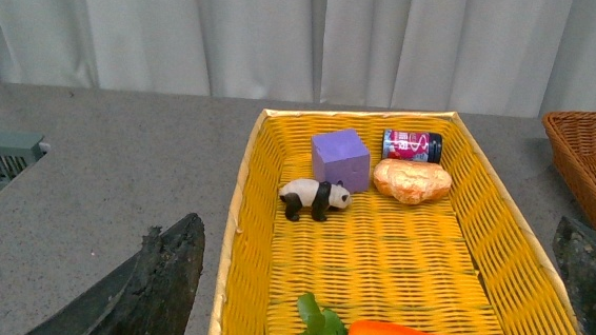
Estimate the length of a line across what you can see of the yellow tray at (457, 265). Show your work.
True span ≈ 28.2 cm
Edge pixels: (222, 252), (546, 257)
Span in pixels = sqrt((546 - 222)^2 + (257 - 252)^2) = 324 px
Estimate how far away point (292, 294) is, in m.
0.40
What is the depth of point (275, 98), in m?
0.75
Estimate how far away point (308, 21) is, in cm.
66.8
